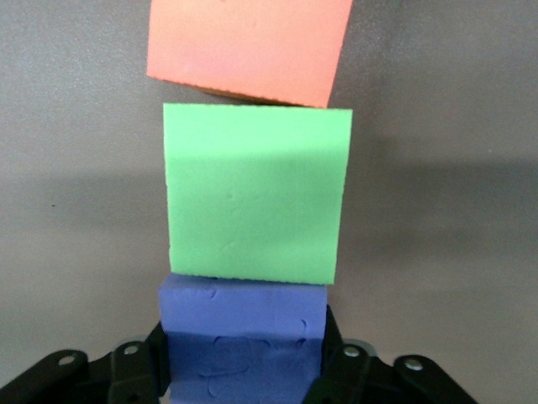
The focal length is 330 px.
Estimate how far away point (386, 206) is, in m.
0.17
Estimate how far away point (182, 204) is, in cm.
11.4
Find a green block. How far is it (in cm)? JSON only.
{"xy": [256, 194], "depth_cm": 11.2}
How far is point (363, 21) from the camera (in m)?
0.15
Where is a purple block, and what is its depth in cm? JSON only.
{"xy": [244, 307], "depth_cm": 11.9}
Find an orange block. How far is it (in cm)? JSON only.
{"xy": [248, 46], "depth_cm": 9.9}
